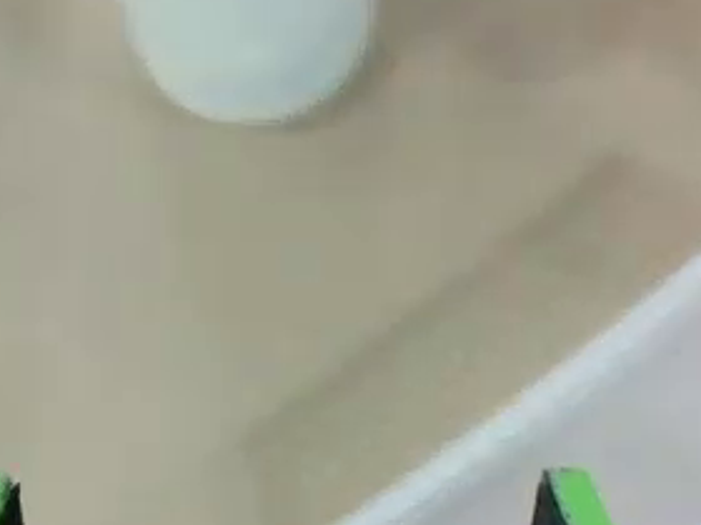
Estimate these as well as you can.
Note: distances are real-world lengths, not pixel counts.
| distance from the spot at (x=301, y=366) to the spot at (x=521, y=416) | 0.09 m |
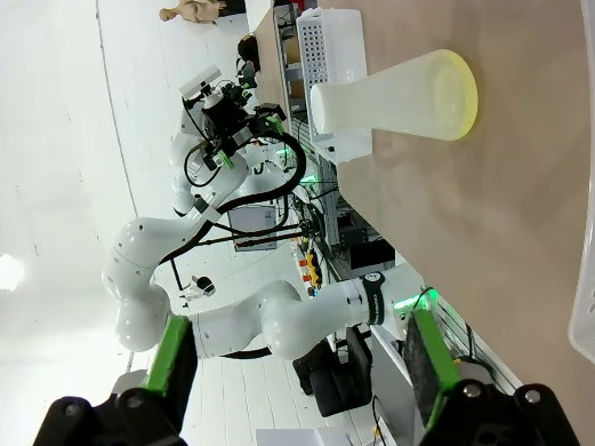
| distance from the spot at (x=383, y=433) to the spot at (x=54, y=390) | 3.09 m |
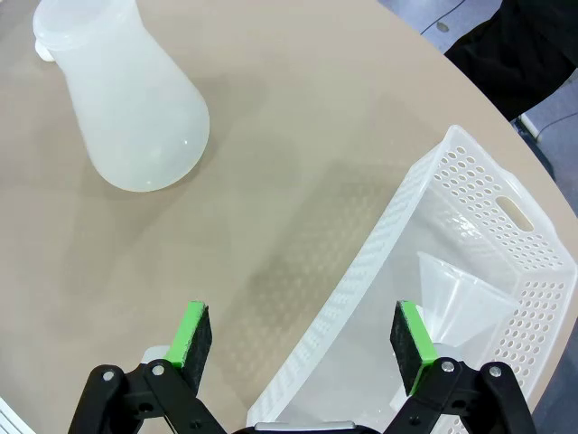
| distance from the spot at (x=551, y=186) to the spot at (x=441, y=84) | 0.21 m |
